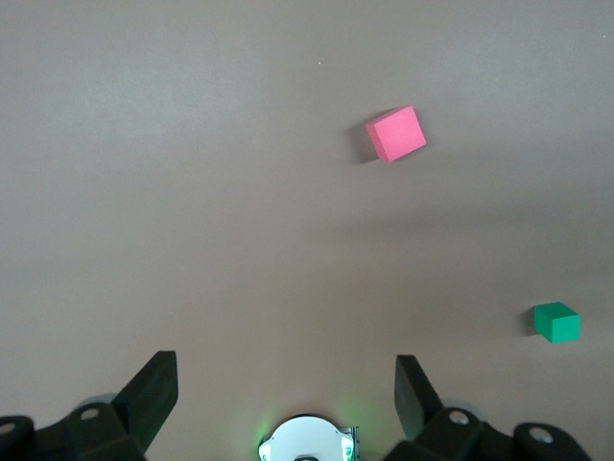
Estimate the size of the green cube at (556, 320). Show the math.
Physical size ≈ 7.1 cm
Edges: (556, 303), (556, 342)
Apparent size = 342 − 303 = 39 px
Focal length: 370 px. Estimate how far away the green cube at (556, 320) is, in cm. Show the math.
Depth = focal length × physical size ÷ apparent size = 370 × 7.1 ÷ 39 = 67.4 cm
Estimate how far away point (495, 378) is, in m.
0.73
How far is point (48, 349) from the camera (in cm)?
66.5
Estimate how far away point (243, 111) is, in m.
0.56
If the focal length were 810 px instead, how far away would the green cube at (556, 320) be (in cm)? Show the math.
Depth = focal length × physical size ÷ apparent size = 810 × 7.1 ÷ 39 = 147.5 cm
